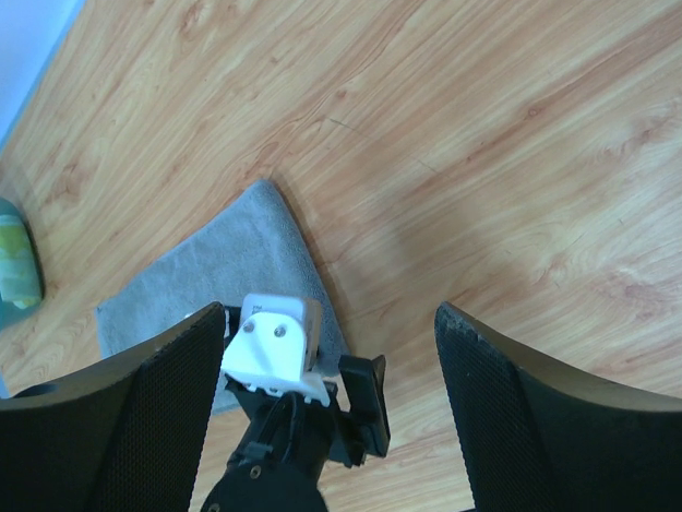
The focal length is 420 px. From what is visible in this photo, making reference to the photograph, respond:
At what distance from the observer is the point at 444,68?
32.7cm

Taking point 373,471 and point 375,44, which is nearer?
point 375,44

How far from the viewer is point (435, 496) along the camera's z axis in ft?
1.250

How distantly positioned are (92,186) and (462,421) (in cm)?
60.0

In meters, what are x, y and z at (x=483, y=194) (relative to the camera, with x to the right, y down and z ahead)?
(0.110, -0.047, 0.327)

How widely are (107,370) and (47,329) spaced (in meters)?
0.737

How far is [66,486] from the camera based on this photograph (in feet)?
0.206

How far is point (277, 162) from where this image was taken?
414 mm

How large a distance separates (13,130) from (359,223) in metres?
0.618

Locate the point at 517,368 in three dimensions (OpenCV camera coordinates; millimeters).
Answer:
(36, 23, 86)

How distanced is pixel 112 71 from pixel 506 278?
516 mm

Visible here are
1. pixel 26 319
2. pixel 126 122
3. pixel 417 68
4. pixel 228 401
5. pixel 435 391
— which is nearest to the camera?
pixel 417 68

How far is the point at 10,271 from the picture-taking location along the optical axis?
61.5cm

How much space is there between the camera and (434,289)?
0.356 meters

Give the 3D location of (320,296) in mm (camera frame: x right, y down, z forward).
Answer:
(-19, 37, 388)

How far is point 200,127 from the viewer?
45.7 centimetres

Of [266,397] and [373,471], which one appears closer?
[266,397]

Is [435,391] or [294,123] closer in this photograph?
[435,391]

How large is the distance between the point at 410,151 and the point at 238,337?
0.210m

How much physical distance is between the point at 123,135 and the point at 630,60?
52.3 centimetres

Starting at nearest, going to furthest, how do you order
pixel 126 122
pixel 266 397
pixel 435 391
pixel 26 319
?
pixel 266 397
pixel 435 391
pixel 126 122
pixel 26 319

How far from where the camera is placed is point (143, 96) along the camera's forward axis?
0.494 meters

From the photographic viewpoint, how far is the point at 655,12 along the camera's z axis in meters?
0.263
